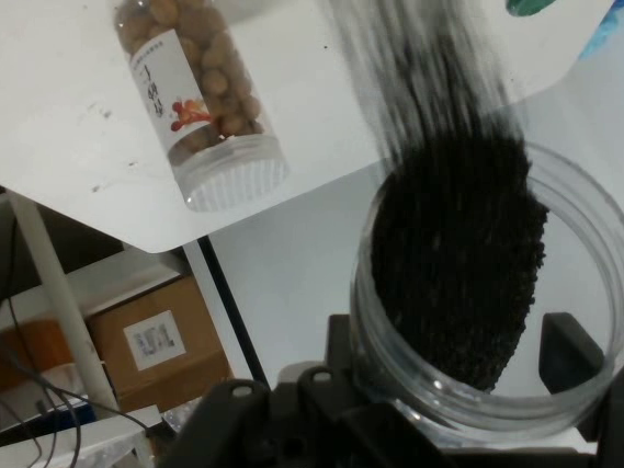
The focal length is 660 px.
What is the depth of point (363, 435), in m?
0.112
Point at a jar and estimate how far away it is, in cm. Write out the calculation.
Pixel: (191, 77)
Endpoints: (150, 116), (248, 75)
Size in pixels = sqrt((248 - 150)**2 + (116 - 75)**2) = 106 px
Actual size ~ 6.1 cm
Distance from the camera = focal length * actual size / size in pixels = 660 * 6.1 / 106 = 38.0 cm
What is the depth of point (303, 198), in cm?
117.7
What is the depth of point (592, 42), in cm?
91.3
